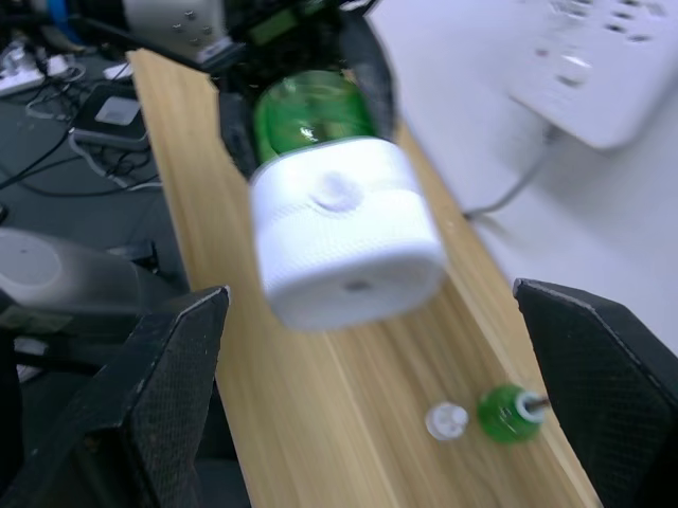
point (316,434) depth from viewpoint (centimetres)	31.8
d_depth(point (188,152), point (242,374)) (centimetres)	10.2
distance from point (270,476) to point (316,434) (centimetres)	4.4
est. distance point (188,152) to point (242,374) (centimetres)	24.1
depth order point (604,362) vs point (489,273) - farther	point (489,273)
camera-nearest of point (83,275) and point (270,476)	point (270,476)
